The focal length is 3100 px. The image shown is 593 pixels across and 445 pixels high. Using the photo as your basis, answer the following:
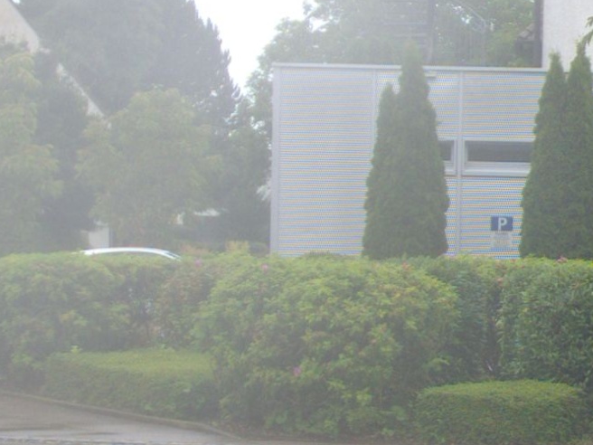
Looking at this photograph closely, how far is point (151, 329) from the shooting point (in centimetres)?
3495

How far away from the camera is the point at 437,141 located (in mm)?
39727

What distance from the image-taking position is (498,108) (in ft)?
140

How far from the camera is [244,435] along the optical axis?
29.1 m

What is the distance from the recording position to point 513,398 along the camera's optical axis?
2792 cm

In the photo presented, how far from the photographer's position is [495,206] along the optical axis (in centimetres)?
4270

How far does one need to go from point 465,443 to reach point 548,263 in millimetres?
7378

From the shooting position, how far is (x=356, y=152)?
4288 cm

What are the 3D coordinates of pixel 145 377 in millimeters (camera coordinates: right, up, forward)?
(-1531, -1569, 31626)

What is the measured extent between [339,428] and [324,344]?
2.64 ft

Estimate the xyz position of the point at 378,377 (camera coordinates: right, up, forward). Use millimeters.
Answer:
(751, -1420, 28526)

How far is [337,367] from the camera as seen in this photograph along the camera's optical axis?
28.6 metres

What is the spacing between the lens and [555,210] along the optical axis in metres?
39.9

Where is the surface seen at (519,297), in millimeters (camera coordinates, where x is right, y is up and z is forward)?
(2482, -821, 34441)
